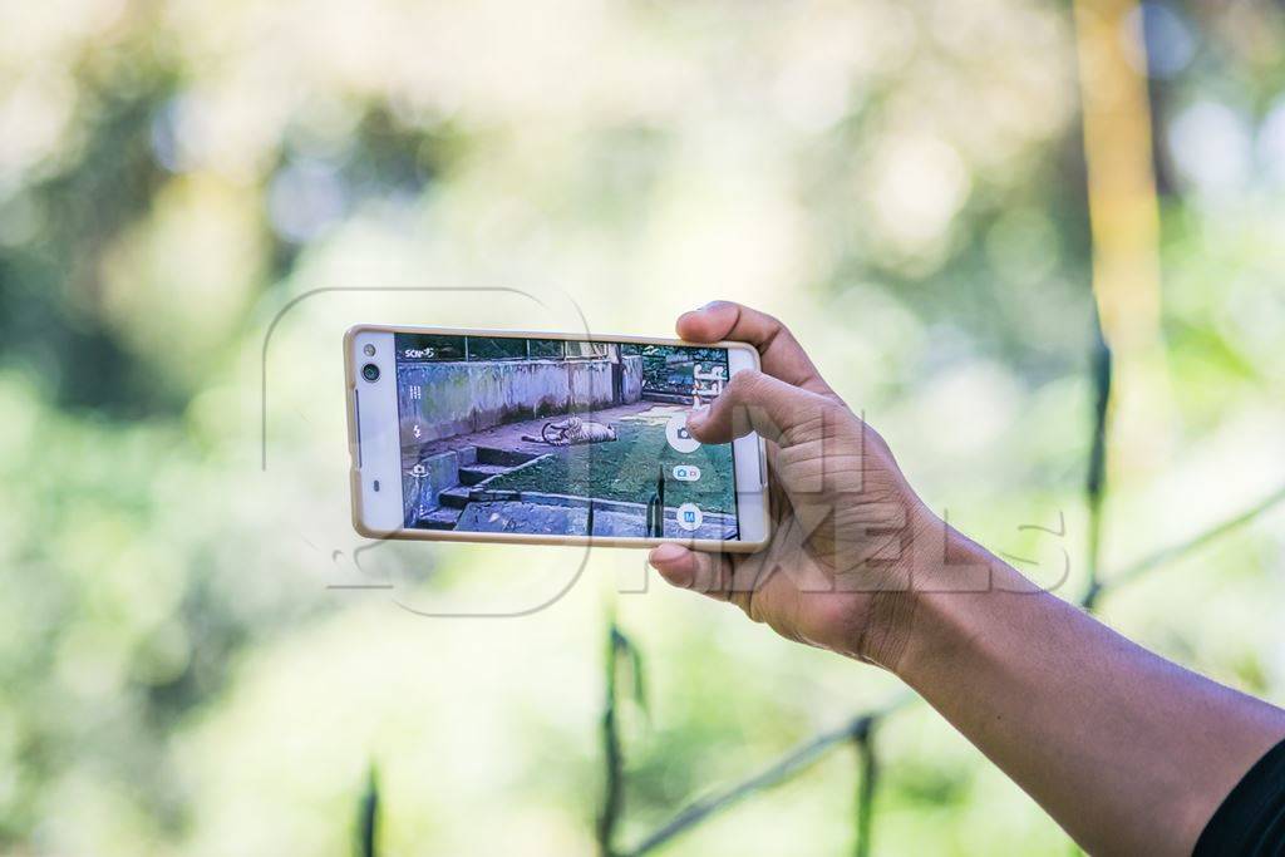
**Could you check if the tan phone case is closer to the camera than 10 in? Reply YES or NO.**
NO

**the depth at the smartphone?**
20.3 in

**the depth at point column 236, row 625?**
27.5 in

**From this vantage point, how far off is point column 308, row 185?**
28.4 in

**Work out how far the tan phone case seen at column 525, row 536 is from the smartphone seen at column 547, row 441.**
1.5 in

**Is the separation between point column 630, row 3 and the camera under 70 in? Reply YES or NO.**
YES

